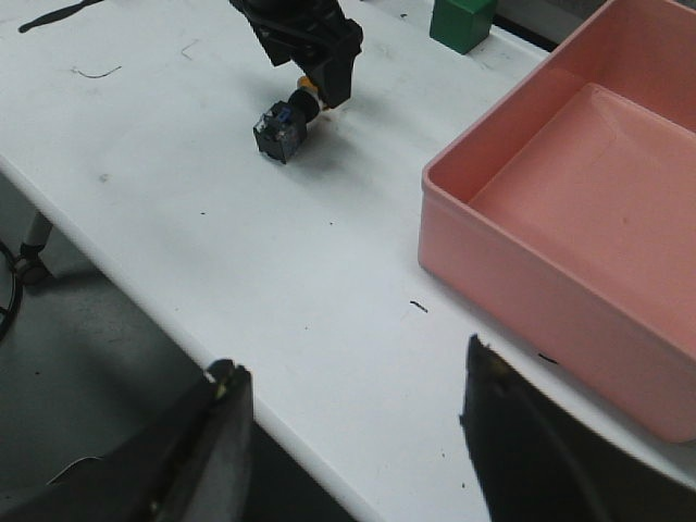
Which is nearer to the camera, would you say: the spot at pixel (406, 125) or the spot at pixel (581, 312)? spot at pixel (581, 312)
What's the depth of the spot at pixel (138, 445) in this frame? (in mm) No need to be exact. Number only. 79
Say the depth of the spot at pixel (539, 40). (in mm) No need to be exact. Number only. 585
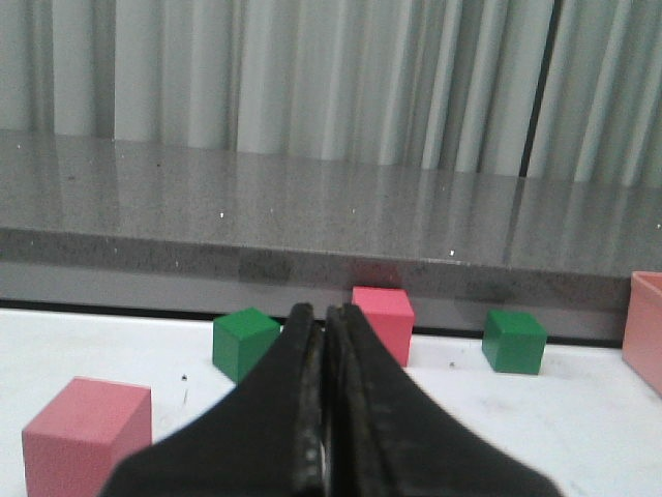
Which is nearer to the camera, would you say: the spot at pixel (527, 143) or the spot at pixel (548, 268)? spot at pixel (548, 268)
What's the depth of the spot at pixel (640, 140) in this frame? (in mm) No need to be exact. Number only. 1187
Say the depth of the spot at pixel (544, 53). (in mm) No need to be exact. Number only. 1143
